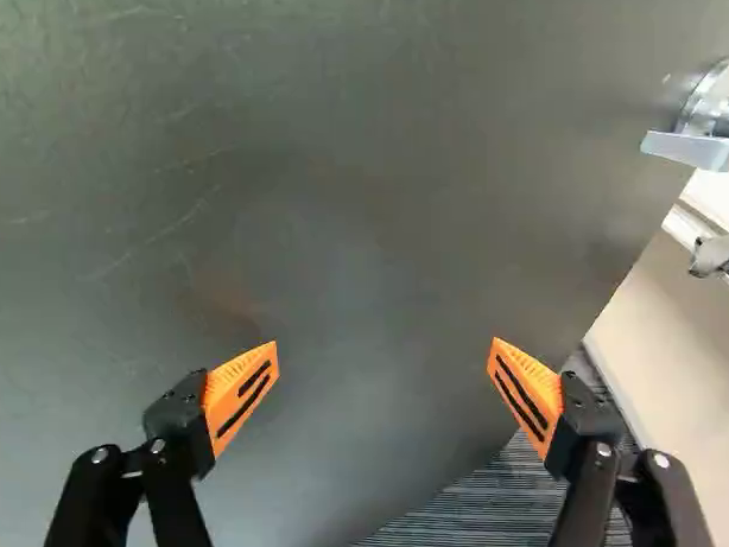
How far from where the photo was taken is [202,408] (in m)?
0.118

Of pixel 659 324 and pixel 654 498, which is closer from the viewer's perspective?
pixel 654 498

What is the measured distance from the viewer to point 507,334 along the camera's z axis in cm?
34.9

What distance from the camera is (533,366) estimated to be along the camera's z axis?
13.9 cm

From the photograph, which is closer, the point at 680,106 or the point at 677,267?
the point at 680,106

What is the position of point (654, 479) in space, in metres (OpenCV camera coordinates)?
(0.097, 0.069, 0.084)

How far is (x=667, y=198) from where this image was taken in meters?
0.307

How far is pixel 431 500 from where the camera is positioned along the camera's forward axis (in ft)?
2.678

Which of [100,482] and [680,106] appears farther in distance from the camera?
[680,106]

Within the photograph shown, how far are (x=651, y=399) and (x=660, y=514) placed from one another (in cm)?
118.1

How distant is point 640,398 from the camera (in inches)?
34.35

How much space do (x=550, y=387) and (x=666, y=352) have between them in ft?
3.652

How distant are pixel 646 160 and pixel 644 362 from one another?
3.333 feet

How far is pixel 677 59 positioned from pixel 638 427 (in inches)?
45.64

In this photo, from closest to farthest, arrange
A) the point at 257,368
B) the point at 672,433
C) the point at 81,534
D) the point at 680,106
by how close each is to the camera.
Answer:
the point at 81,534, the point at 257,368, the point at 680,106, the point at 672,433

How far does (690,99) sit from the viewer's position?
0.725 ft

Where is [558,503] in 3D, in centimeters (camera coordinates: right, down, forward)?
(58.2, 69.1, 77.8)

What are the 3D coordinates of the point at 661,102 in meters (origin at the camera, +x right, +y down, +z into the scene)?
(0.239, -0.138, 0.212)

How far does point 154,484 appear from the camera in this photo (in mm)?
91

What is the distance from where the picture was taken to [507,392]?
0.153 meters

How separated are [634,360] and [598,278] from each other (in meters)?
0.893

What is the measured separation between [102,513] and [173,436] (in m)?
0.027

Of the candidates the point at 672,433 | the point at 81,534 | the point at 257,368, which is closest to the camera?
the point at 81,534
